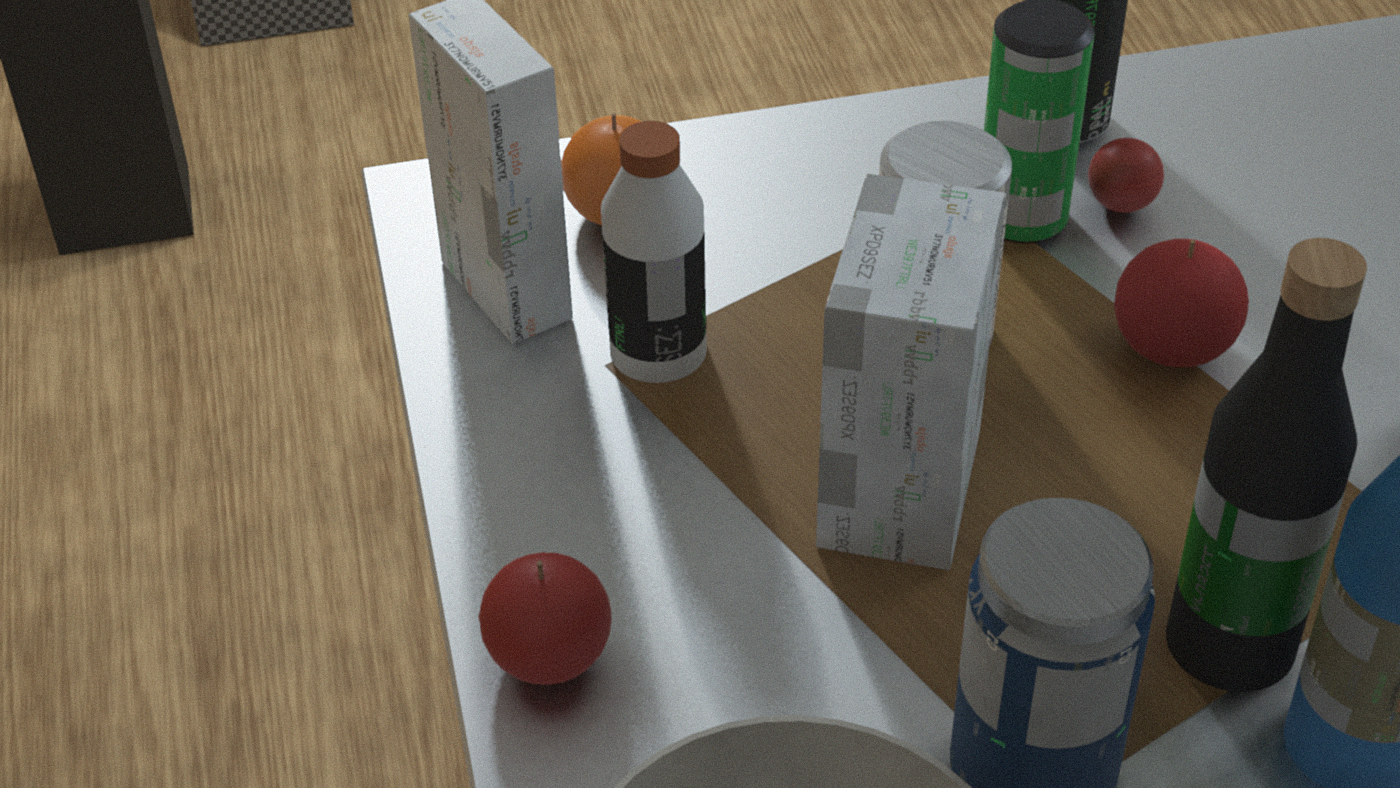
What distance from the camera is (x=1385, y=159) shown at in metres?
1.22

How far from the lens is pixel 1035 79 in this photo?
109.1cm

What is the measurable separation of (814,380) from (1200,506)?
0.26 meters

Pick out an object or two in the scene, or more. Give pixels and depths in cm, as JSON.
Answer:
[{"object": "can", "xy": [1039, 110], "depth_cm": 110.4}, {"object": "box", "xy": [906, 368], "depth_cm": 91.2}]

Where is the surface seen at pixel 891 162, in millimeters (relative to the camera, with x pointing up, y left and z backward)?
(116, -96, -1030)

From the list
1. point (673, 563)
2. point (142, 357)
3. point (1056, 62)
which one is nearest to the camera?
point (673, 563)

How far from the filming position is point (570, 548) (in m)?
1.01

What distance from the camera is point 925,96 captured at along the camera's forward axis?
4.191 ft

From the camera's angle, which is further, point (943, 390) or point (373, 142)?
point (373, 142)

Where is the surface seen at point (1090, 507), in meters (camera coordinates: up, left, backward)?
(-0.046, -0.158, -0.833)

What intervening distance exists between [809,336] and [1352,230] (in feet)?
1.06

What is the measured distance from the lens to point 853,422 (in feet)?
3.10

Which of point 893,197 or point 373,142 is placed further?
point 373,142

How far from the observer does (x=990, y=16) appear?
2.71 metres

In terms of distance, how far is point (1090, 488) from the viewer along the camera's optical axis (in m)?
1.03

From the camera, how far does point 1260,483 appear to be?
2.792 ft

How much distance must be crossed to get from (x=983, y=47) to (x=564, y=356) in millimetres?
1663

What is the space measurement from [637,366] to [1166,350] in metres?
0.28
